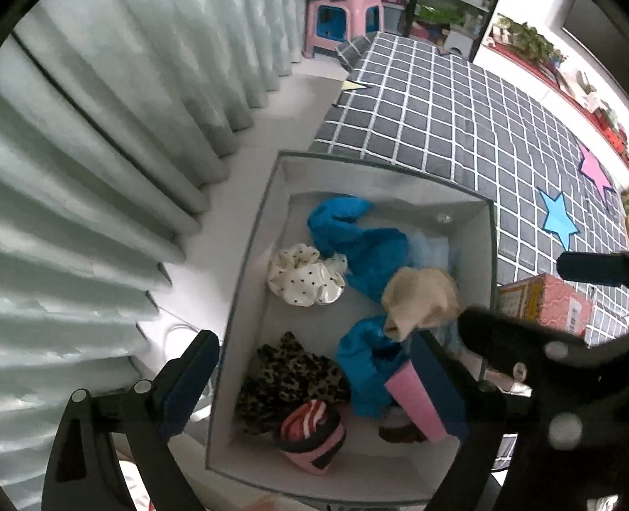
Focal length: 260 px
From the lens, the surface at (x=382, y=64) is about 36.3 cm away.
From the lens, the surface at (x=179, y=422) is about 6.5 cm away.
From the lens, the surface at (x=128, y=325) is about 70.8 cm away.
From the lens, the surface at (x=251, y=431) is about 18.0 cm away.
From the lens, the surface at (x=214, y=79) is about 64.9 cm away.
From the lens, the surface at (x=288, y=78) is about 108.0 cm away.
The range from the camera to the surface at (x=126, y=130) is 42.3 cm.
